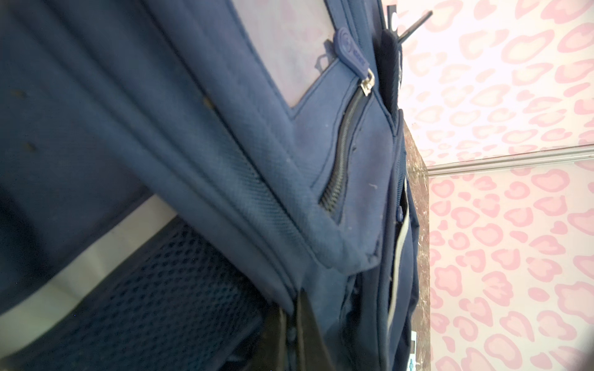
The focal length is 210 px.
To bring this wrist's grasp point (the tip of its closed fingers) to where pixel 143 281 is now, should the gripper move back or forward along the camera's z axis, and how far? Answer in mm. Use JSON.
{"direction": "back", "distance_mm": 23}

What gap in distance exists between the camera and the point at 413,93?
572 mm

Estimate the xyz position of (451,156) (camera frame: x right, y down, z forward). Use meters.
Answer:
(0.594, -0.099, 0.760)

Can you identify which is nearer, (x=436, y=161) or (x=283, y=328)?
(x=283, y=328)

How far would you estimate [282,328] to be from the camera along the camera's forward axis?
0.07 m

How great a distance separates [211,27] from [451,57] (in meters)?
0.62

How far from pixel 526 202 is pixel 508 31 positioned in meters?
0.52

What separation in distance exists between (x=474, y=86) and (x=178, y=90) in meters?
0.71

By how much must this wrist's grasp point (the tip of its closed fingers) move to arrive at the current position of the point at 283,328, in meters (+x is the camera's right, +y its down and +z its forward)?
(-0.001, -0.006, -0.024)

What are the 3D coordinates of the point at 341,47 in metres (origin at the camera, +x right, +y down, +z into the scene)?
(0.032, -0.078, 0.125)

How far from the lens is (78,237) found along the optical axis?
63mm

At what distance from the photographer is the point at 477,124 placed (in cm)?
61.4

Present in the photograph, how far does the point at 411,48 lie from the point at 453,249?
633mm

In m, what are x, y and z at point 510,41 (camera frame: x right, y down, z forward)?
(0.452, -0.274, 0.424)

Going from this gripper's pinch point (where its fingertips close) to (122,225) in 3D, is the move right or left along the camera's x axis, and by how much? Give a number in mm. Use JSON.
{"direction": "left", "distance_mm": 54}

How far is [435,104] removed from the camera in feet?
1.92

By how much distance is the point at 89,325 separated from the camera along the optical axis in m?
0.06

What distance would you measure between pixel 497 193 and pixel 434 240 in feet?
0.81

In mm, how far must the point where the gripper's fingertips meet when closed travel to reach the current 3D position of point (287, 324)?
15

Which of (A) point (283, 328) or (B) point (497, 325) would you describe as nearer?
(A) point (283, 328)

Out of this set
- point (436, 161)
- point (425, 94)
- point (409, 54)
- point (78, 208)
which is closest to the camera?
point (78, 208)

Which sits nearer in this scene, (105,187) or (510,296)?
(105,187)

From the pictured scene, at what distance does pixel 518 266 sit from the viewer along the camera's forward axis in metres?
0.61

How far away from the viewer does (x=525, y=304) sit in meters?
0.58

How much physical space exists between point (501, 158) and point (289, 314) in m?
0.96

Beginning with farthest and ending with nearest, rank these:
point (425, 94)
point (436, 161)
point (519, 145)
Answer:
point (436, 161) > point (519, 145) > point (425, 94)

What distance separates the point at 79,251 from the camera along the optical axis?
6.3cm
